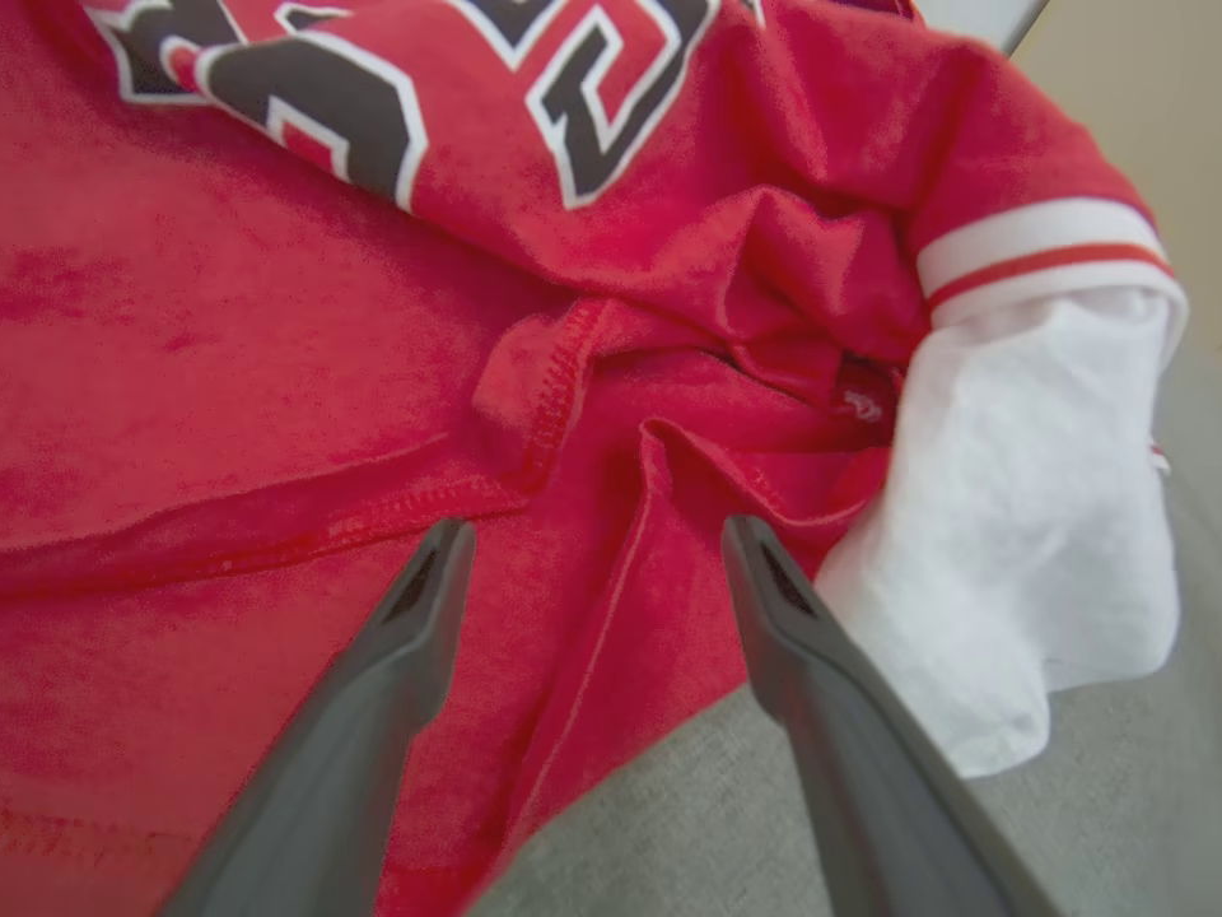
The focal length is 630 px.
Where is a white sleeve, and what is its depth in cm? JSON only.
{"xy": [1029, 510], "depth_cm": 10.4}
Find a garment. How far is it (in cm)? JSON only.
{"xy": [85, 355], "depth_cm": 10.5}
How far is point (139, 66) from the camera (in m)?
0.111
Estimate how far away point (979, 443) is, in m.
0.105
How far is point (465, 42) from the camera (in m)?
0.108
